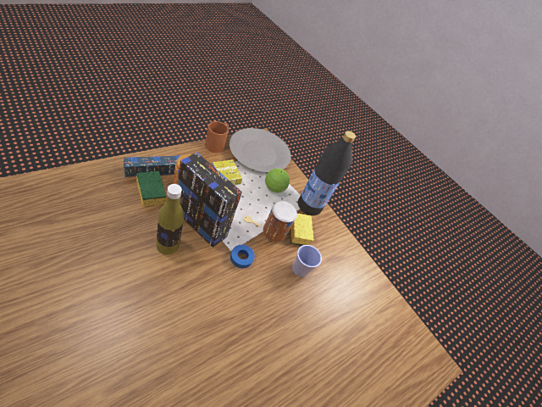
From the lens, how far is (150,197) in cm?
99.7

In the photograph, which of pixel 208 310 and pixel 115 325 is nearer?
pixel 115 325

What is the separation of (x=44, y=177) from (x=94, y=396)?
60.0 centimetres

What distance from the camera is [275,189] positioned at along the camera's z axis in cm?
115.4

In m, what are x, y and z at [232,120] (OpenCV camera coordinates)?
(-0.303, -0.650, 2.806)

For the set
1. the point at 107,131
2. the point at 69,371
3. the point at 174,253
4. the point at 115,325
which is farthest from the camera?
the point at 107,131

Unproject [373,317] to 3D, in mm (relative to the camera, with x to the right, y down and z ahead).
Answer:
(288, 319, 999)

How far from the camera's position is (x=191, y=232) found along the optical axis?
100.6 cm

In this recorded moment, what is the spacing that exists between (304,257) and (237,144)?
19.42 inches

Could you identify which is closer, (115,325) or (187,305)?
(115,325)

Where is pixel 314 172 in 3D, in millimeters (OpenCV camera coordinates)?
(132, -94, 1079)

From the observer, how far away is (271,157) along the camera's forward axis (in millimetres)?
1297

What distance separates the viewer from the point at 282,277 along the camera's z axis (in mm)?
997

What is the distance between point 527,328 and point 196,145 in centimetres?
241.5

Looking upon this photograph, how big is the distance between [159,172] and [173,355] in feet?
1.72

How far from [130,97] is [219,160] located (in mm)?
1786

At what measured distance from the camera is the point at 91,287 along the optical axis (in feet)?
2.73

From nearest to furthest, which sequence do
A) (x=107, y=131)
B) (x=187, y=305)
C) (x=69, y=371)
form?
(x=69, y=371)
(x=187, y=305)
(x=107, y=131)

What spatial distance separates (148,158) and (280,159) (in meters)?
0.46

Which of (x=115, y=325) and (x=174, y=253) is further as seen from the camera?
(x=174, y=253)

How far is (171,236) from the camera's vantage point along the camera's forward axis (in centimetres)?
87.8

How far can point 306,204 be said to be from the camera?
1148 mm

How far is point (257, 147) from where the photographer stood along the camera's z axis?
4.289 feet
